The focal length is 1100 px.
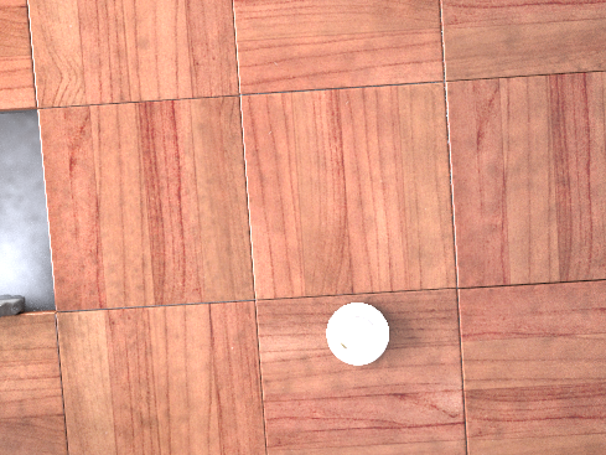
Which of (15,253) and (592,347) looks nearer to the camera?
(592,347)

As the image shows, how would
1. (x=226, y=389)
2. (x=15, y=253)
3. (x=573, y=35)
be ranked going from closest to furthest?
(x=573, y=35), (x=226, y=389), (x=15, y=253)

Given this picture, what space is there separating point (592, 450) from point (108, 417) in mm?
765

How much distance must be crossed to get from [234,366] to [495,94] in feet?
1.92

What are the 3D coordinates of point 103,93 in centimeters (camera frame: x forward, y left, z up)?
(174, 31, 21)

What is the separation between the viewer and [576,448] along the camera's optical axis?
1.67m

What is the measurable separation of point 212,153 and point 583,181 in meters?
0.57

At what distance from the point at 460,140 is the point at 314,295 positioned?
330mm

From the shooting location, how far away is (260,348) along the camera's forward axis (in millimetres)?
1729

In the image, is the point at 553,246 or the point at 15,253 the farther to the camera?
the point at 15,253

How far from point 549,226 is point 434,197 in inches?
7.2

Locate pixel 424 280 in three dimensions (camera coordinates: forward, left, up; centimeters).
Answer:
(169, -19, -8)

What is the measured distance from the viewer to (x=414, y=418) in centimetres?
171

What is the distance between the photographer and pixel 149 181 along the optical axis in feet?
5.71

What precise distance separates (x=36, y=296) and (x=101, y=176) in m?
0.28

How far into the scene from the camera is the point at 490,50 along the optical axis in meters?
1.66

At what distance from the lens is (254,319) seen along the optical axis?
1.73 m

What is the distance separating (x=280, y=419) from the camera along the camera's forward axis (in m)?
1.73

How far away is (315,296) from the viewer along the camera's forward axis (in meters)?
1.72

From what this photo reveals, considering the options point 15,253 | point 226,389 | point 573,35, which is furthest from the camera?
point 15,253

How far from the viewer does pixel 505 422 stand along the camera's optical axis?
1.68 m

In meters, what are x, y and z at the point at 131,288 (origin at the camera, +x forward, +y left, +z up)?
(1.75, 0.27, -0.10)
